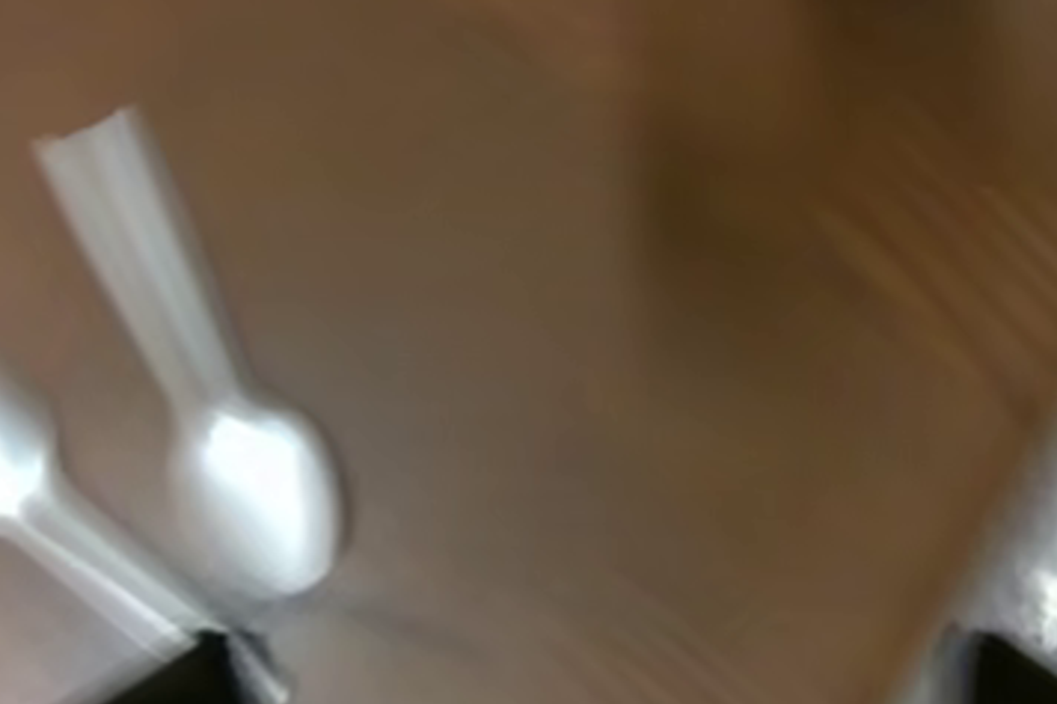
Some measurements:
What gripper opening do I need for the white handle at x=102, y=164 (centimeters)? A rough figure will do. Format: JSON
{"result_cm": 3}

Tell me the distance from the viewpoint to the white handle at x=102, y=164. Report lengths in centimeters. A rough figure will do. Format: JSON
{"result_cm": 32}

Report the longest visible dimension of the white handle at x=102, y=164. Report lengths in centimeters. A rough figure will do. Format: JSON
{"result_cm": 10}

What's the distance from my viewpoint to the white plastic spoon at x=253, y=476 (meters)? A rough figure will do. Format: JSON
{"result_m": 0.32}

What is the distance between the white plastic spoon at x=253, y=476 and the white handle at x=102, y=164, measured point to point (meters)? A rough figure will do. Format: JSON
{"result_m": 0.12}

